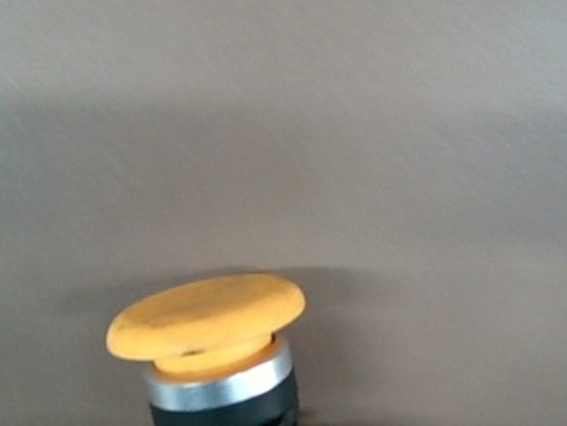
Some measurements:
Find a yellow-capped button and give the pixel. Format: JSON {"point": [208, 320]}
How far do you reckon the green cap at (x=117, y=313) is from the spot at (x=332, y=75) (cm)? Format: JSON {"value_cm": null}
From the camera, how far is the spot at (x=496, y=243) (cm)? Format: JSON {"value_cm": 15.4}
